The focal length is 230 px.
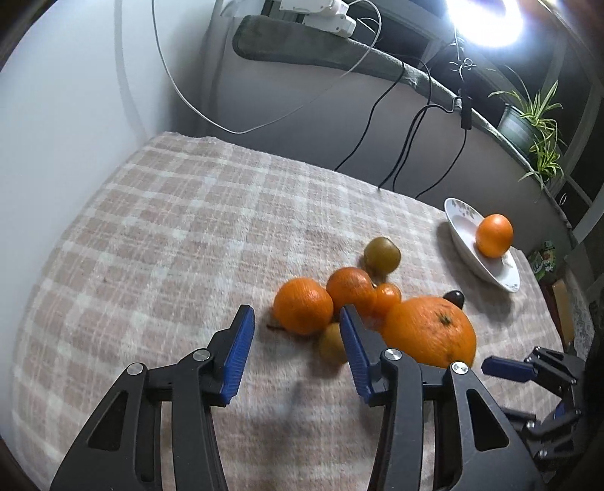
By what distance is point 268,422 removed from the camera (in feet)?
0.330

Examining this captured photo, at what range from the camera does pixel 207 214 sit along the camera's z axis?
7.36 inches

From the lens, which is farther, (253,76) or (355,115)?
(355,115)

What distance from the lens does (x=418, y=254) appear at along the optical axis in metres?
0.237

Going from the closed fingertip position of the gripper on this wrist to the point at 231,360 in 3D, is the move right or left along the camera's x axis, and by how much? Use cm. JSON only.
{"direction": "left", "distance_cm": 2.4}

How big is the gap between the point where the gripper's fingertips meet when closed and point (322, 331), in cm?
2.3

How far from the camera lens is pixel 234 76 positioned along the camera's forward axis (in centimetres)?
31.0

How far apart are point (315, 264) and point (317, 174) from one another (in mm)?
138

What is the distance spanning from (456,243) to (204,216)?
0.969 ft

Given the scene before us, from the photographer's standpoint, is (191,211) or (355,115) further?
(355,115)

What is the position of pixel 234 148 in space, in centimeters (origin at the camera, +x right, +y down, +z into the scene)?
(-8.1, -13.0, 26.8)

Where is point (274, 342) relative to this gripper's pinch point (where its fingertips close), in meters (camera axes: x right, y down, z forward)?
(-0.014, 0.021, 0.004)

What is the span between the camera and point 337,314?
0.144 meters

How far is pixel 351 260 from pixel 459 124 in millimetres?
406

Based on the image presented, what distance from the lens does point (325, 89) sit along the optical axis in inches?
12.85

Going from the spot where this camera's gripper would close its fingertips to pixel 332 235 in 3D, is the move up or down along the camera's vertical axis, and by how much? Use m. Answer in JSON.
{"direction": "up", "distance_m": 0.049}

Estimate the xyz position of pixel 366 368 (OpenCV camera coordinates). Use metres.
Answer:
(0.024, 0.041, 0.072)

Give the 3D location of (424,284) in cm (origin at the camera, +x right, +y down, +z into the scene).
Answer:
(12.9, 3.4, 20.9)

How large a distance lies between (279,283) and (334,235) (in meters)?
0.077

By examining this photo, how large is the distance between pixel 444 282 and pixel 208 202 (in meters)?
0.258

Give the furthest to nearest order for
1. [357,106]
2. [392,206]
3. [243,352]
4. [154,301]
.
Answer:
1. [357,106]
2. [392,206]
3. [154,301]
4. [243,352]

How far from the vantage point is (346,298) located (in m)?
0.142

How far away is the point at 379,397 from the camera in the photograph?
0.064 metres

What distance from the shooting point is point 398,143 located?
0.389 meters

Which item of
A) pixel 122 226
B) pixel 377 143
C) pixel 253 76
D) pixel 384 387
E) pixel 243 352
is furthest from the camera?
pixel 377 143

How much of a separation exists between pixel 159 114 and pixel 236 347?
0.324 meters
